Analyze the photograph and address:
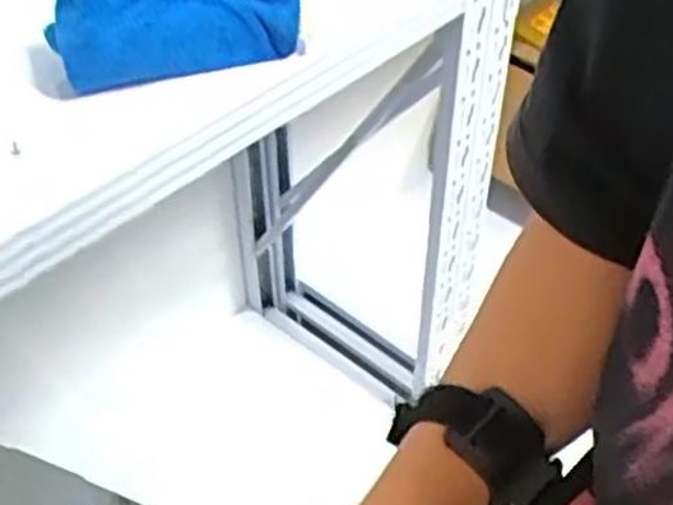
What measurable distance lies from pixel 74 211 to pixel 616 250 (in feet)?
1.286

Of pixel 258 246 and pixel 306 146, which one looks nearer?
pixel 306 146

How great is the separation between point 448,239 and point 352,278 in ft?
2.239

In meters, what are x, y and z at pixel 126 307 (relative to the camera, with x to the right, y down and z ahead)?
(-0.322, 0.085, 1.357)

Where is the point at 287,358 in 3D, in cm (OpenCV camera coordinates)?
(-8.8, 19.2, 158.7)

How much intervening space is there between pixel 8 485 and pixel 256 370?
54.4 cm

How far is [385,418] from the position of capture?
1.640 m

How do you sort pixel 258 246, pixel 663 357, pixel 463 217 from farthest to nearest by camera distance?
pixel 258 246, pixel 463 217, pixel 663 357

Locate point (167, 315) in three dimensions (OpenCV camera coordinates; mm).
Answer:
(-272, 102, 1423)

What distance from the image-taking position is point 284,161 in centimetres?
134.7

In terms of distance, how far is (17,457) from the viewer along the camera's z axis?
116.2 cm

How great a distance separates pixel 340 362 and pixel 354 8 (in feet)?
2.893

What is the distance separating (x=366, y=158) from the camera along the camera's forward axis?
5.150 ft

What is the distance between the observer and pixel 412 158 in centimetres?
165.6

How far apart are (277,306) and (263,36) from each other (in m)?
0.923

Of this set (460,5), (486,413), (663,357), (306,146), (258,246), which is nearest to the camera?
(663,357)

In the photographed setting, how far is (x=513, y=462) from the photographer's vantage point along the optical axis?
382mm

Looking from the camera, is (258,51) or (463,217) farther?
(463,217)

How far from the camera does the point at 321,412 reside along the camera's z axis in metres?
1.632

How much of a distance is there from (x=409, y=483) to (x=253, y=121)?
41.3 centimetres

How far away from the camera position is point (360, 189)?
1624mm

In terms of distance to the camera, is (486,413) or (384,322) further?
(384,322)

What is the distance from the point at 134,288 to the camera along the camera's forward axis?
134.3 centimetres
